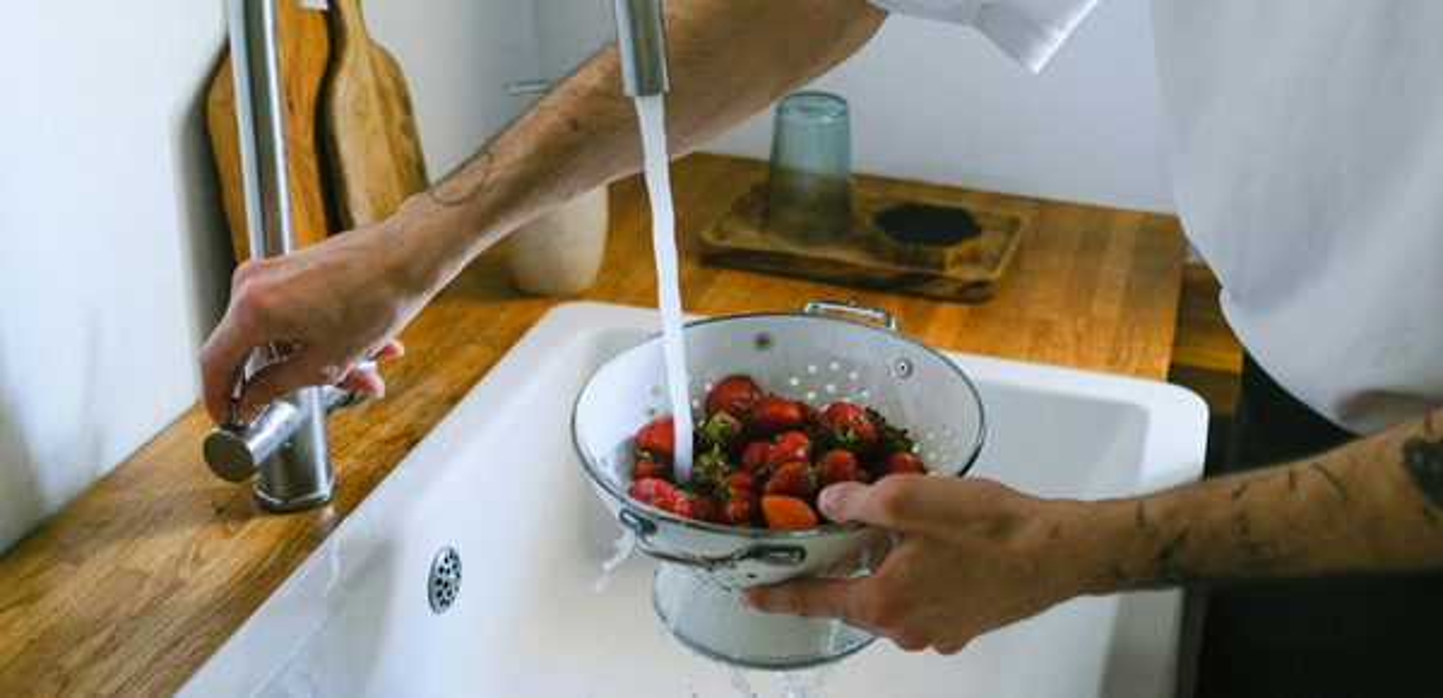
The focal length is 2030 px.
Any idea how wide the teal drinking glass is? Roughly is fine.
7 cm
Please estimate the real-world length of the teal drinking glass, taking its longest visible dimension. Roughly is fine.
12 cm
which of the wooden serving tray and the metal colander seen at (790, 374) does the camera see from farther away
the wooden serving tray
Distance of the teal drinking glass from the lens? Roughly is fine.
161 cm
